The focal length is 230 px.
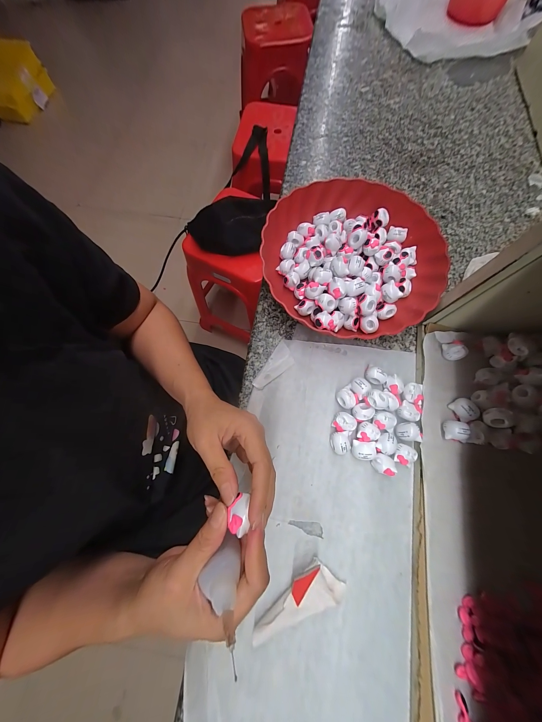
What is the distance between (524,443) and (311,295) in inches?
11.69

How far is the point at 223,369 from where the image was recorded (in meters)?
0.418

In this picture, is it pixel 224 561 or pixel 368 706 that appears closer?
pixel 224 561

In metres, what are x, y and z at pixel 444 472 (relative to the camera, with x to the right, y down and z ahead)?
(0.198, 0.126, 0.265)

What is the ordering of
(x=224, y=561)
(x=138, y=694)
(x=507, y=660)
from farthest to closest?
(x=138, y=694) → (x=507, y=660) → (x=224, y=561)

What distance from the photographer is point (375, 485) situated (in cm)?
27.2

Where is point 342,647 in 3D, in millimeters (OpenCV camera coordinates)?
(70, 283, 229)

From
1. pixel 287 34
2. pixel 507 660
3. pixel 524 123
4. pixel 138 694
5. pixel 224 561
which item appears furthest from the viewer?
pixel 287 34

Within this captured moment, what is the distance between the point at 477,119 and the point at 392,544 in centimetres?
83.8

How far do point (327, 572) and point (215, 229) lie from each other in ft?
2.646

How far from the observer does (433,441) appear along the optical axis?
0.270 metres

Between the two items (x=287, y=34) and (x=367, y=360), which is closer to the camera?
(x=367, y=360)

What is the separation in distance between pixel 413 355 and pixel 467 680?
31.8cm

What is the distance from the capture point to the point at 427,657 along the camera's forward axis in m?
0.218

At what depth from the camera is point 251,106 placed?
1.042 m

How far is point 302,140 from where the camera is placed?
46.3 centimetres

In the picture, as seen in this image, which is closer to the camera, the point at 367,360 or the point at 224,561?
the point at 224,561

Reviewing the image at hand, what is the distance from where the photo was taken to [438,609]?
22.8 cm

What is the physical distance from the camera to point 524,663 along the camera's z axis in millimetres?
212

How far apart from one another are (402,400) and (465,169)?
0.499 m

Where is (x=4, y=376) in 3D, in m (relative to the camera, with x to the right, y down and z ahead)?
(-0.172, 0.010, 0.150)

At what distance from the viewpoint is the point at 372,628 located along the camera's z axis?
0.769 ft

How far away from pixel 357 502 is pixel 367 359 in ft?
0.570
